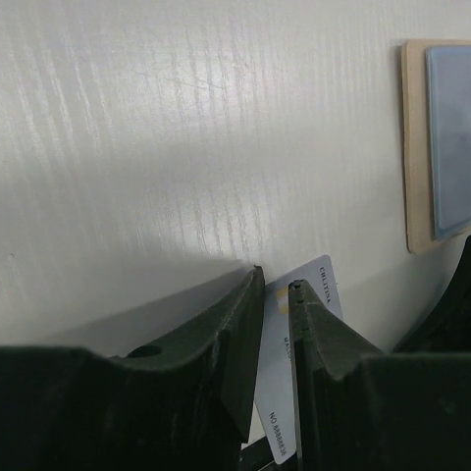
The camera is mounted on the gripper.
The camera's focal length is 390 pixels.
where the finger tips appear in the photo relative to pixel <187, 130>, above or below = below
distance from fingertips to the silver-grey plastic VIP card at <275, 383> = 0.046 metres
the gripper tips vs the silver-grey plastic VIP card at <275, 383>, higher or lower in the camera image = higher
